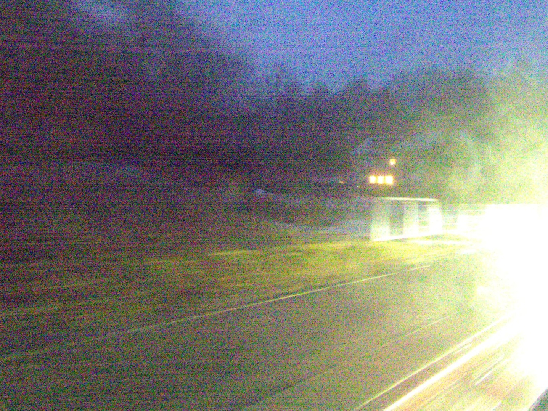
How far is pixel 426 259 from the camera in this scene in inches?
324

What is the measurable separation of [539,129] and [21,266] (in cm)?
8069

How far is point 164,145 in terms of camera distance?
683 inches

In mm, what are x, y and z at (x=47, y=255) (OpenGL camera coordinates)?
(-3039, -648, -4974)

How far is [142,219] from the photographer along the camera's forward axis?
7.90 metres

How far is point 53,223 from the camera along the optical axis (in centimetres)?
642

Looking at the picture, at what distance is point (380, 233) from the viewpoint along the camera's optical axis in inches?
420

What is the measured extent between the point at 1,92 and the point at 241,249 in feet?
16.1

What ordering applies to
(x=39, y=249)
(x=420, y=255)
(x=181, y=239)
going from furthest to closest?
(x=420, y=255), (x=181, y=239), (x=39, y=249)

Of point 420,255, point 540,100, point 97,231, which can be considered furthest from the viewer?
point 540,100

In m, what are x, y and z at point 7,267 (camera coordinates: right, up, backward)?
(-3.13, -0.70, -4.33)

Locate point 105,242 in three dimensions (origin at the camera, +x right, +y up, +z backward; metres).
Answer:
(-2.65, -0.55, -5.84)

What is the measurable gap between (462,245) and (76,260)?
928 cm

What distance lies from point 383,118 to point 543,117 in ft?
201

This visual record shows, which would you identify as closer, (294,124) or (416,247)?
(416,247)

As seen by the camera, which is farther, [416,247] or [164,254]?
[416,247]

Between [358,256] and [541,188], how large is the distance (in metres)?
19.1

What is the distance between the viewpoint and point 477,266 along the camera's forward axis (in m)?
7.50

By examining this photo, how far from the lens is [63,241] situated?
222 inches

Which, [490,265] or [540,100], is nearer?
[490,265]

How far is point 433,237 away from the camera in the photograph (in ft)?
35.6

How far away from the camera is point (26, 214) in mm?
5918

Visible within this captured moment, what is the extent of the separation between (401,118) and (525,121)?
5530 cm
